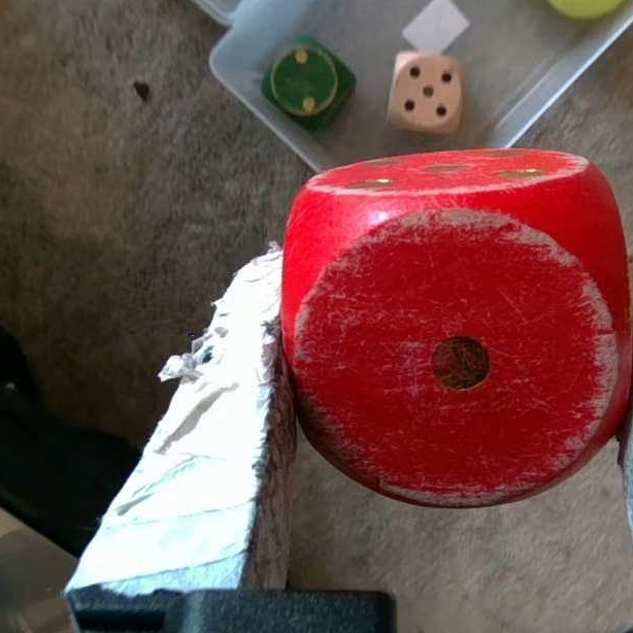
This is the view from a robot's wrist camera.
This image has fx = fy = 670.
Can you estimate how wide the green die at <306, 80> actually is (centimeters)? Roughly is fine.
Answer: approx. 5 centimeters
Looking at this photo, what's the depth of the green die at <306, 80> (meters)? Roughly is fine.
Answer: approx. 0.44 meters
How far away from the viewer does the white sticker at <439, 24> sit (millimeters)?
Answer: approx. 480 millimeters
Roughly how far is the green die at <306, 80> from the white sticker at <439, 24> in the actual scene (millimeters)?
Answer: approx. 114 millimeters
